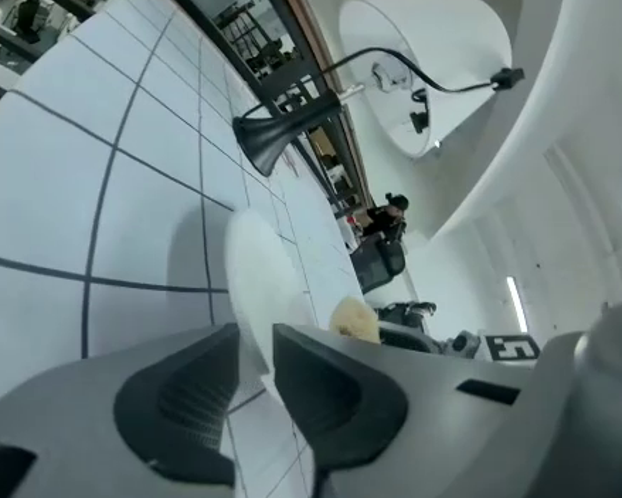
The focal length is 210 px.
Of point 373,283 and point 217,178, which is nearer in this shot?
point 217,178

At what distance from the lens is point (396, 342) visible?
24.7cm

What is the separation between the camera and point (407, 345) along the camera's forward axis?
23.9cm

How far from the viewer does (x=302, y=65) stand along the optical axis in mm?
499

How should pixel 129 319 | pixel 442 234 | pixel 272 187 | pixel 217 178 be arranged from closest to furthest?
pixel 129 319 < pixel 217 178 < pixel 272 187 < pixel 442 234

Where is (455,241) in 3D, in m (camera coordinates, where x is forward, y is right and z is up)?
(4.480, 3.164, 0.083)

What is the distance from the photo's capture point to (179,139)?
4.87 inches

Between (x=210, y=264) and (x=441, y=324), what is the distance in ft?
17.963

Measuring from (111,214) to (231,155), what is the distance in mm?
162

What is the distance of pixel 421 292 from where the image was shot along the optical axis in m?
4.641

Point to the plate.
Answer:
(254, 277)

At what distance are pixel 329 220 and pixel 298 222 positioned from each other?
0.419 m

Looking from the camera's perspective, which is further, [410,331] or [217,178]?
[410,331]

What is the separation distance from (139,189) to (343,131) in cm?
89.9

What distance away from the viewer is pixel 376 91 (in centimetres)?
28.6

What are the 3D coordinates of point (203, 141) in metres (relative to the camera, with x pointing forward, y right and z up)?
(0.154, -0.091, 0.094)

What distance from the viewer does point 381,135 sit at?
4.990 meters

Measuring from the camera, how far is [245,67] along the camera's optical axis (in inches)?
17.75
